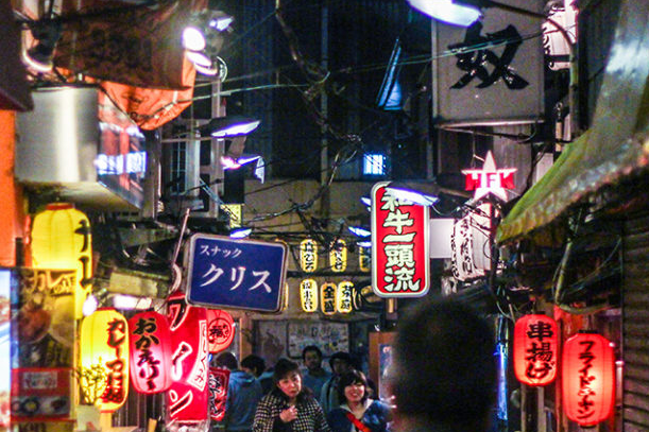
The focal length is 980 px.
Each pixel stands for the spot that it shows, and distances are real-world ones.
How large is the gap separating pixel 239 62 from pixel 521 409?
27031 millimetres

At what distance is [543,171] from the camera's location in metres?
19.4

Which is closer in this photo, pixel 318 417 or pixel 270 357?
pixel 318 417

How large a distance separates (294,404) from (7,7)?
25.9 feet

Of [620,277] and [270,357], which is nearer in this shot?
[620,277]

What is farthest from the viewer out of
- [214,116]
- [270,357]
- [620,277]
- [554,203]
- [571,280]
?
[270,357]

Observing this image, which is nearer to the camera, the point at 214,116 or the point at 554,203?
the point at 554,203

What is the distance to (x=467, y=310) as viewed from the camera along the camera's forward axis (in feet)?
11.1

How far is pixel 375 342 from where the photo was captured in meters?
29.5

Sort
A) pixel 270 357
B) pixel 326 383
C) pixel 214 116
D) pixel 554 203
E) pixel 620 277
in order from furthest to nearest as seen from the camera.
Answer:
pixel 270 357 > pixel 214 116 > pixel 326 383 > pixel 620 277 > pixel 554 203

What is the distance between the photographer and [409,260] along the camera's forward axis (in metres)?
24.3

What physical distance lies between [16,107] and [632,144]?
4246 mm

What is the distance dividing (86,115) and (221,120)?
8364 millimetres

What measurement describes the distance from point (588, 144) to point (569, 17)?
8.59m

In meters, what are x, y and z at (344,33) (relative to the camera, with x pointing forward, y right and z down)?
(49.37, 0.98, -9.08)

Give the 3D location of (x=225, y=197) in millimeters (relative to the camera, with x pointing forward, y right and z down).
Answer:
(40282, -4087, -741)

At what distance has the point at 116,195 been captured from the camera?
1256 cm

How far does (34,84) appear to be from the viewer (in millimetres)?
10954

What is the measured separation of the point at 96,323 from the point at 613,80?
805 centimetres

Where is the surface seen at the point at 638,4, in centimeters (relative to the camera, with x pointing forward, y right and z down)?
(785, 245, -164)

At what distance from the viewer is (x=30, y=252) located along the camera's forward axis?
36.9 feet

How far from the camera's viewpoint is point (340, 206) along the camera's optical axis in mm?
48258

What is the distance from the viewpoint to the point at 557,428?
18279 millimetres
